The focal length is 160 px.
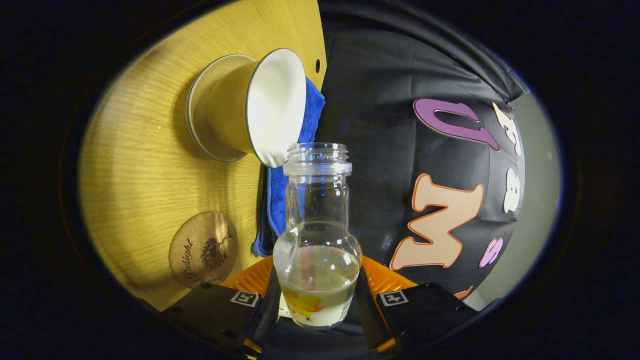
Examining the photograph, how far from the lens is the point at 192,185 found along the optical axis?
0.289 feet

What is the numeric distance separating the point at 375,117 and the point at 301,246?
1.772ft

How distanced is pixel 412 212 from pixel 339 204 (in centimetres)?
46.8

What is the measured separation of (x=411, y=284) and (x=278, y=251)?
0.092 metres

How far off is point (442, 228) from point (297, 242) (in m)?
0.567

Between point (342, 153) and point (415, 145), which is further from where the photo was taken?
point (415, 145)

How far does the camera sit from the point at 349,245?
3.68 inches

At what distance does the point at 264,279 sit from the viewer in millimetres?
86

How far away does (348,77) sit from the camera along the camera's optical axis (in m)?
0.449

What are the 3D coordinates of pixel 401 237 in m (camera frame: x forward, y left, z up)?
(0.454, -0.268, -0.201)

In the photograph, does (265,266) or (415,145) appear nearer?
(265,266)

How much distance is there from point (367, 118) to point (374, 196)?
302 mm

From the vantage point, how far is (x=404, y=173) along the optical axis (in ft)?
1.511

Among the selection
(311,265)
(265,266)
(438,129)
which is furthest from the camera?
(438,129)

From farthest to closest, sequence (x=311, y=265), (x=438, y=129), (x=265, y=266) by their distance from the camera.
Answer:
(x=438, y=129) > (x=265, y=266) > (x=311, y=265)

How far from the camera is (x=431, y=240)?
1.405 feet

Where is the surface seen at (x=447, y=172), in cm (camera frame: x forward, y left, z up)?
(42.0, -43.6, 4.6)

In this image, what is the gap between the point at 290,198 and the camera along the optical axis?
0.301ft

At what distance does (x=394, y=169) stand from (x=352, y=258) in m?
0.448

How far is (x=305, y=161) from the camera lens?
0.085m

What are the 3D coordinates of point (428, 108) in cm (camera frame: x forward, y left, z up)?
(41.5, -38.4, 30.6)

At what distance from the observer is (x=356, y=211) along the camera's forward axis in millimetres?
493

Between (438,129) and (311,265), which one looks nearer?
(311,265)
